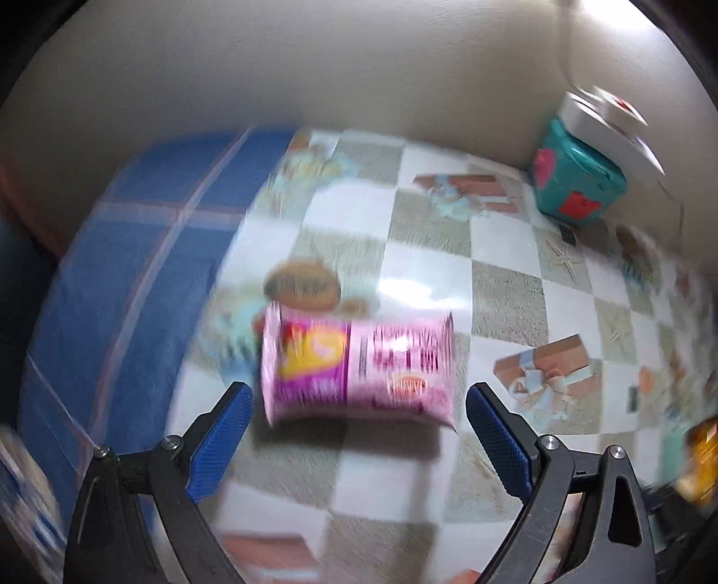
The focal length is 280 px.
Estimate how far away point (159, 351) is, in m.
0.161
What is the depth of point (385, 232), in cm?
20.1
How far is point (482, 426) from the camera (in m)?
0.094
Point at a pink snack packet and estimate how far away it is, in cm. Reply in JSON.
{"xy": [322, 364], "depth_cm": 12.6}
